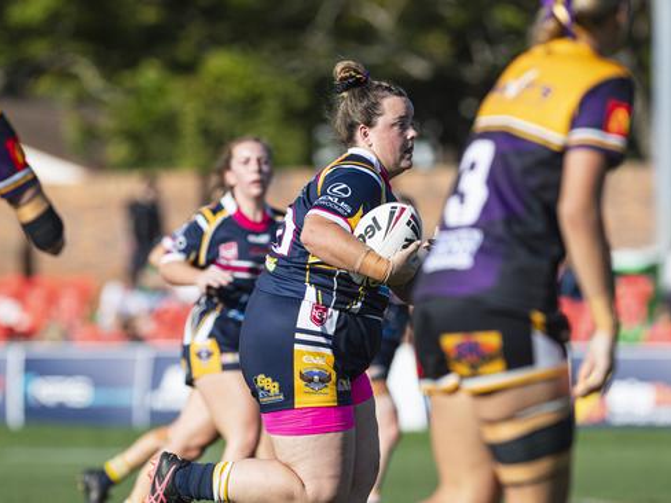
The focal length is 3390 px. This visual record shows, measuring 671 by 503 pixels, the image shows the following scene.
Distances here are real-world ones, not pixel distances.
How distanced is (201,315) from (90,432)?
1721cm

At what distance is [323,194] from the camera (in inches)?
484

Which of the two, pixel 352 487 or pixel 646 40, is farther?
pixel 646 40

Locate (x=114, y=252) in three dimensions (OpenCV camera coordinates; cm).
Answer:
(-396, 1, 6087)

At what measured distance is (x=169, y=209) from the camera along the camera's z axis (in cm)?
5937

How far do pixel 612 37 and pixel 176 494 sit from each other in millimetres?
4490

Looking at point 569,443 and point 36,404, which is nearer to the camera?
point 569,443

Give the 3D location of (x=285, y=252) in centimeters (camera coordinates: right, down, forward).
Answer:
(-19, 0, 1299)

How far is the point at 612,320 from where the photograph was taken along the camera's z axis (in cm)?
952

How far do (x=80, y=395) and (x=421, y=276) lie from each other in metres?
25.9

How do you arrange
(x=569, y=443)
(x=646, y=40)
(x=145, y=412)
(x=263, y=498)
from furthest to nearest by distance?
(x=646, y=40) > (x=145, y=412) > (x=263, y=498) > (x=569, y=443)

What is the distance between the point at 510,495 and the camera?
9.84 meters

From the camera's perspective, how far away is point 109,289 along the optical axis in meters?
47.6

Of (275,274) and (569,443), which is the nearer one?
(569,443)

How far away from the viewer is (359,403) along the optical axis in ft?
43.5

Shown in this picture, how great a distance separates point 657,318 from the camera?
133 ft

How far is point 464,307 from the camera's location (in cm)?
978

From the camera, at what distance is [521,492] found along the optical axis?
9750 mm

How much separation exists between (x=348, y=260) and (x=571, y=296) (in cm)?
2727

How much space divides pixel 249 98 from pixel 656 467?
138 feet

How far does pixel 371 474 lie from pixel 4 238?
4913 cm

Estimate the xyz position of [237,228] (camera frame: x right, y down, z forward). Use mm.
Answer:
(-510, -118, 17593)

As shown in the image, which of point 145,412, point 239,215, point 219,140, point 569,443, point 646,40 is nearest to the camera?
point 569,443
